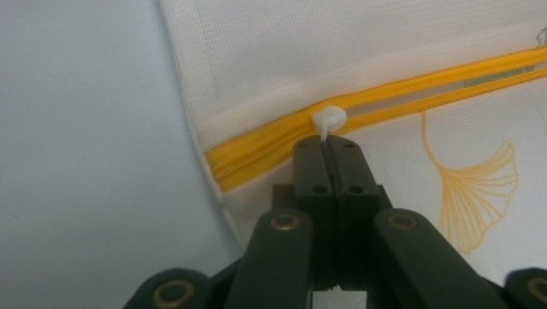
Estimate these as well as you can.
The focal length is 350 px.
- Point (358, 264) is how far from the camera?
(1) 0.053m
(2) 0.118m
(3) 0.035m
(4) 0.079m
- 4
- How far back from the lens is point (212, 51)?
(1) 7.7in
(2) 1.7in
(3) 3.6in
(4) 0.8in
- 3
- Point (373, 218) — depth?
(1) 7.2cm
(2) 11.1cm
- 1
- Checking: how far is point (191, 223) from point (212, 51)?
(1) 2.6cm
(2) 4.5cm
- 2
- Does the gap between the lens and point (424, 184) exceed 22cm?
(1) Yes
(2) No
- 2
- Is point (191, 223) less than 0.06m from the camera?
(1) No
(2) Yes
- 1
